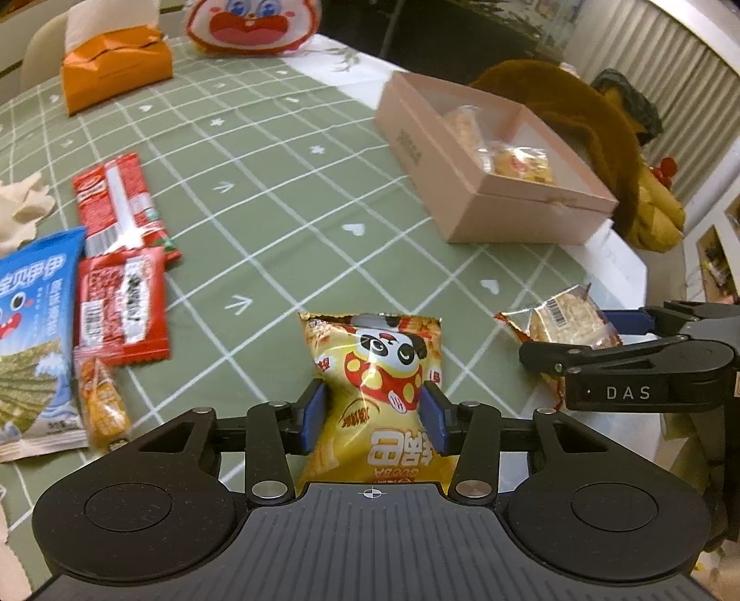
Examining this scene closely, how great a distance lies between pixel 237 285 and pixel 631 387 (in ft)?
0.70

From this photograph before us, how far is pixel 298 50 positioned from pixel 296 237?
44.5 centimetres

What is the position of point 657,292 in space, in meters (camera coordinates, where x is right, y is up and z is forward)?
(2.114, 0.094, 1.907)

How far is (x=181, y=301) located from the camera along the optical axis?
181mm

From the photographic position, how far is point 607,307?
28.5 cm

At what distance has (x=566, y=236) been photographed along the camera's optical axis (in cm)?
30.6

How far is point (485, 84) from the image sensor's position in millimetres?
662

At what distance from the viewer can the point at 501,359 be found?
0.22 meters

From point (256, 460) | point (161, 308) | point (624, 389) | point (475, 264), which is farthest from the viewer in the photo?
point (475, 264)

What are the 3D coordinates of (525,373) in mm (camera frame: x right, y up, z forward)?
(105, -46, 216)

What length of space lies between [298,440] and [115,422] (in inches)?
3.92

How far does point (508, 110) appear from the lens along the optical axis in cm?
37.7

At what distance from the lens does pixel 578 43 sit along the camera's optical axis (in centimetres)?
269.7

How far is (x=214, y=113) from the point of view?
29.7cm

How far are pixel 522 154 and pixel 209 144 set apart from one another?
0.31m

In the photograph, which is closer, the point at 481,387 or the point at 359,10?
the point at 481,387

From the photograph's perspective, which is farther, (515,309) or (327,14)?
(327,14)

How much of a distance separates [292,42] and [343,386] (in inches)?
21.11

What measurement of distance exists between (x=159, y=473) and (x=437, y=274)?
0.704ft

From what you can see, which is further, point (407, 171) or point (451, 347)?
point (407, 171)

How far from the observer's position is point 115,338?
152 millimetres

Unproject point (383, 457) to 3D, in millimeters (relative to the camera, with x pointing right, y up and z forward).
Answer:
(5, -60, 128)

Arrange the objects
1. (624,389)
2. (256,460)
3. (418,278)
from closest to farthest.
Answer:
(256,460) < (624,389) < (418,278)
